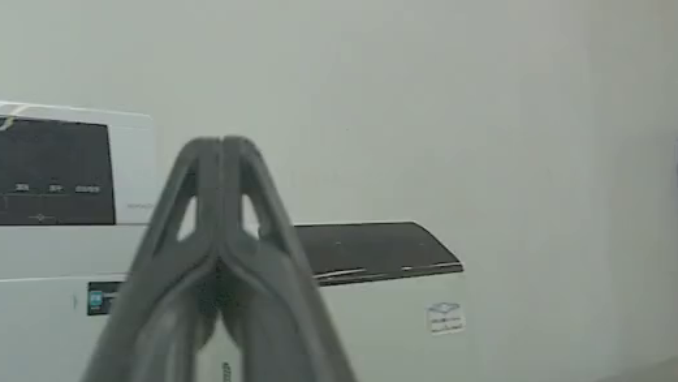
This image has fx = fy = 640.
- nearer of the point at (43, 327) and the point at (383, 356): The point at (43, 327).
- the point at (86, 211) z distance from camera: 19.2 in.
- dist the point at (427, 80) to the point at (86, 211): 35.6 in.
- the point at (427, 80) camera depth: 50.3 in.
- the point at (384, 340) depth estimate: 35.1 in.
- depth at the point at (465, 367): 39.2 in.
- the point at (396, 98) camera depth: 47.8 in.
